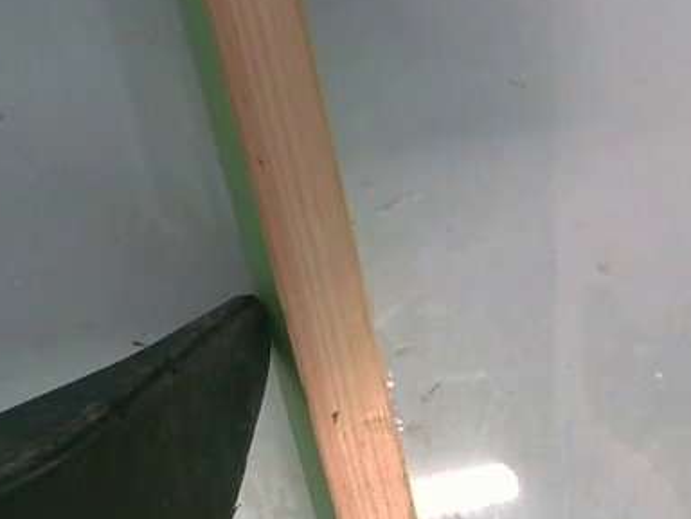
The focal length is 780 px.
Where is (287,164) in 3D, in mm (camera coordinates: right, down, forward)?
(-10, -17, 146)

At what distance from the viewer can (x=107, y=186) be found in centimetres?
14.4

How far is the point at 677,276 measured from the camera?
7.94 inches

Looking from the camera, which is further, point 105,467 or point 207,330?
point 207,330

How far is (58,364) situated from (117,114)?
4.5cm

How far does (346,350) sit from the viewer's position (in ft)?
0.520

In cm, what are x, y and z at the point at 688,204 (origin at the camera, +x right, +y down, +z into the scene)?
(9.3, -1.5, 19.8)

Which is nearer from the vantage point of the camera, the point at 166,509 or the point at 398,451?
the point at 166,509

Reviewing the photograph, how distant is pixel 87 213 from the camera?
0.144 meters

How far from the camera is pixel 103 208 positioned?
145mm

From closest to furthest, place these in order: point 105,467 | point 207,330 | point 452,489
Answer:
point 105,467 → point 207,330 → point 452,489

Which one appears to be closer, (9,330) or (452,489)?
(9,330)

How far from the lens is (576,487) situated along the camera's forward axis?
20.3 cm

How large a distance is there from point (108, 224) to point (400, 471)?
7.8cm

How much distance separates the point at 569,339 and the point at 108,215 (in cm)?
11.1

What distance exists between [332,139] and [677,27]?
0.097 meters

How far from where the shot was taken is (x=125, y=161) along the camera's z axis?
144 millimetres

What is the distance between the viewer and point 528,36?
168 millimetres

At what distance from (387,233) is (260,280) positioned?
0.095 feet

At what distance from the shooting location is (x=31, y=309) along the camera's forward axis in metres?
0.144

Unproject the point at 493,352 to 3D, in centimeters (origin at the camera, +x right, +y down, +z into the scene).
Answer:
(3.6, 2.2, 18.3)

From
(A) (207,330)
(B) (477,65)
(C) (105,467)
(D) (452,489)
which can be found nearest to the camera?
(C) (105,467)

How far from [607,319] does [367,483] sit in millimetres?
76
